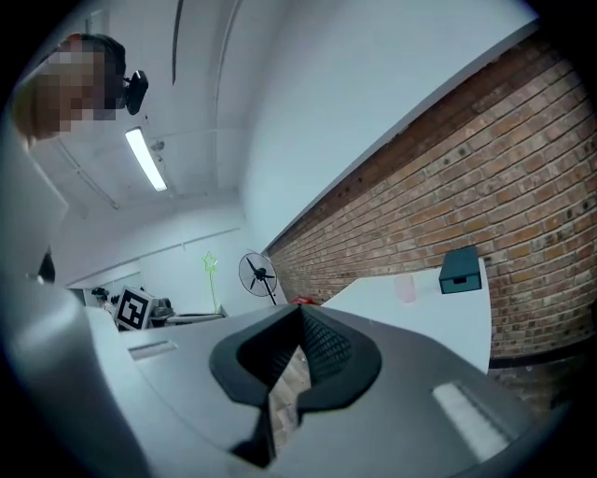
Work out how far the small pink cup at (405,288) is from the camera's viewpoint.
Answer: 0.46 m.
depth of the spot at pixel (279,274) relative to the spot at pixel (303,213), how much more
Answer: 1.37 m.
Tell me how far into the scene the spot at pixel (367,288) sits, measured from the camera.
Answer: 0.78 m.
